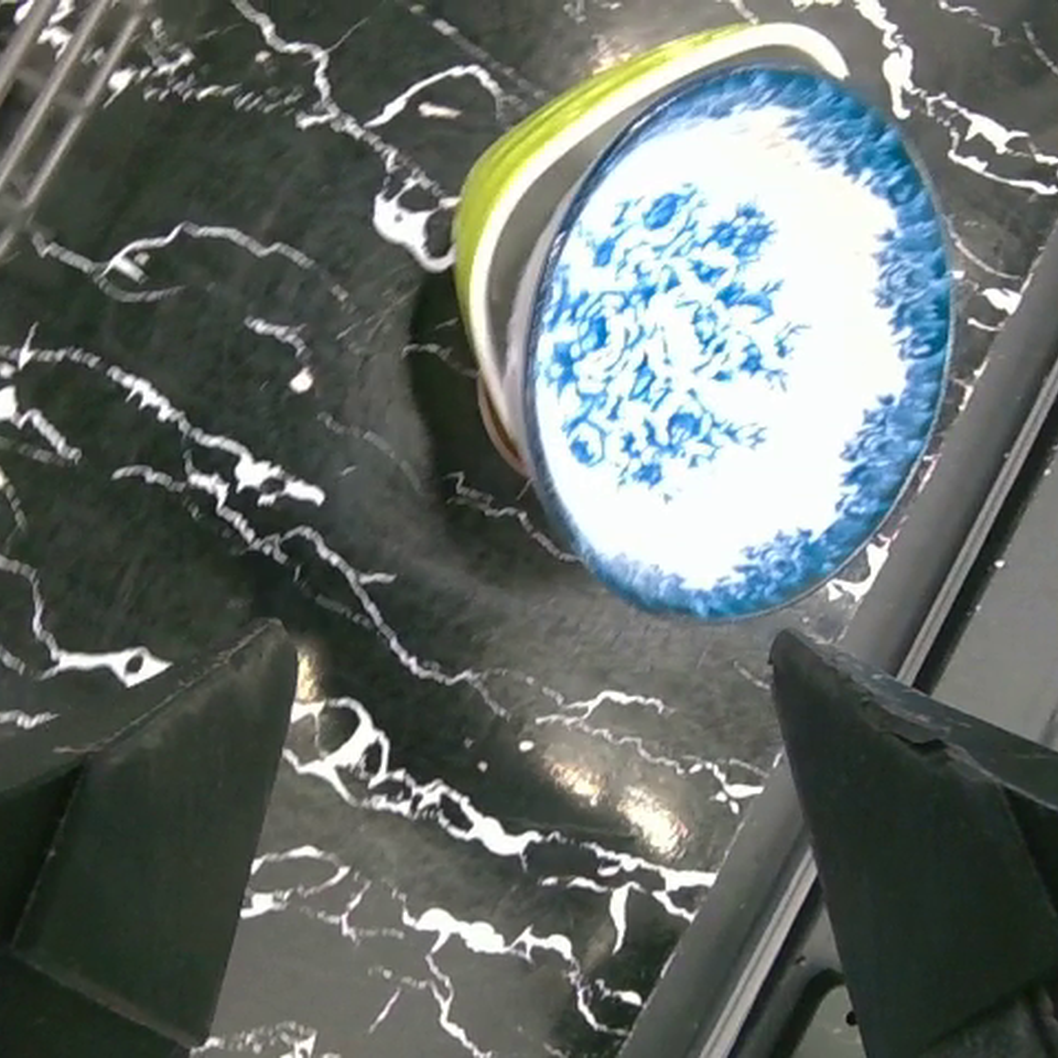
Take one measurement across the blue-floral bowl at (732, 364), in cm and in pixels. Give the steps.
Actual size ≈ 11.5 cm
Edge pixels: (679, 612), (799, 74)
Apparent size = √((799 - 679)² + (612 - 74)²) = 551 px
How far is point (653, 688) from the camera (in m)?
0.283
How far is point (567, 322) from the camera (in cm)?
19.4
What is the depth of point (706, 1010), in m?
0.299
